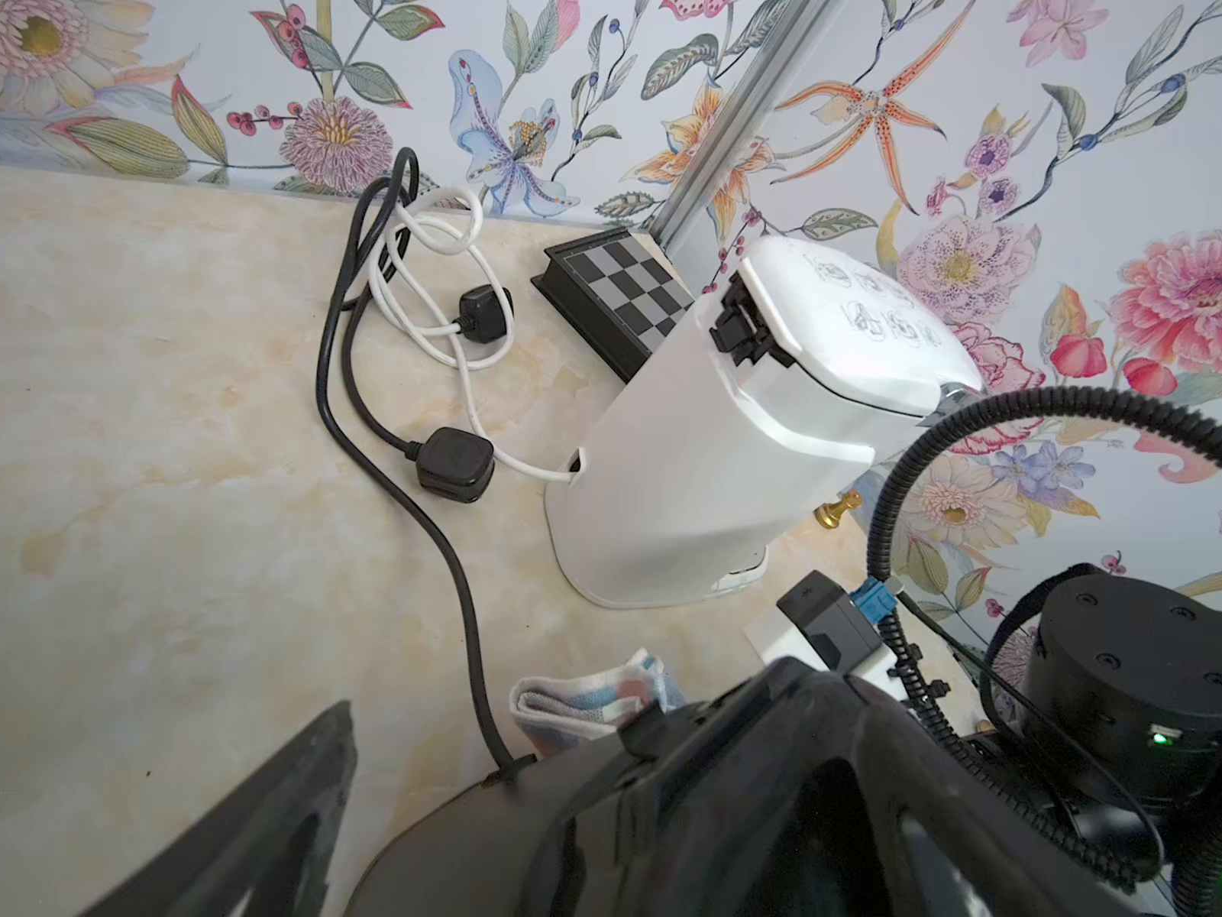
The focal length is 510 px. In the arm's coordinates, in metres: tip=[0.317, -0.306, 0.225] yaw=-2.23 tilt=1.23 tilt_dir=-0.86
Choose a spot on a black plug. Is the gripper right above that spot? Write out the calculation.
Black plug: at (481, 316)
Where the gripper would land: (382, 846)
Offset right in the image ≈ -0.018 m, ignoring height (the point only appears right of the landing spot because of the viewpoint)
Offset up in the image ≈ 0.329 m
Image right, in the arm's axes = (cos(yaw), sin(yaw)) = (cos(-2.23), sin(-2.23)) = (-0.612, -0.790)
Image up, in the arm's axes = (-sin(yaw), cos(yaw)) = (0.790, -0.612)
Move = offset right × image right + offset up × image up = -0.018 × (-0.612, -0.790) + 0.329 × (0.790, -0.612) = (0.271, -0.187) m
New position = tip + move = (0.317, -0.306) + (0.271, -0.187) = (0.588, -0.493) m
Distance to move = √(0.271² + (-0.187)²) = 0.329 m
Lined up (within 0.02 m)? 0.329 ≥ 0.02, so no
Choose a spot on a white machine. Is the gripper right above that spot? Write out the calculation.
White machine: at (802, 374)
Where the gripper would land: (382, 846)
Offset right in the image ≈ 0.098 m
Offset up in the image ≈ 0.148 m
Image right, in the arm's axes = (cos(yaw), sin(yaw)) = (cos(-2.23), sin(-2.23)) = (-0.612, -0.790)
Image up, in the arm's axes = (-sin(yaw), cos(yaw)) = (0.790, -0.612)
Move = offset right × image right + offset up × image up = 0.098 × (-0.612, -0.790) + 0.148 × (0.790, -0.612) = (0.057, -0.168) m
New position = tip + move = (0.317, -0.306) + (0.057, -0.168) = (0.374, -0.474) m
Distance to move = √(0.057² + (-0.168)²) = 0.177 m
Lined up (within 0.02 m)? 0.177 ≥ 0.02, so no
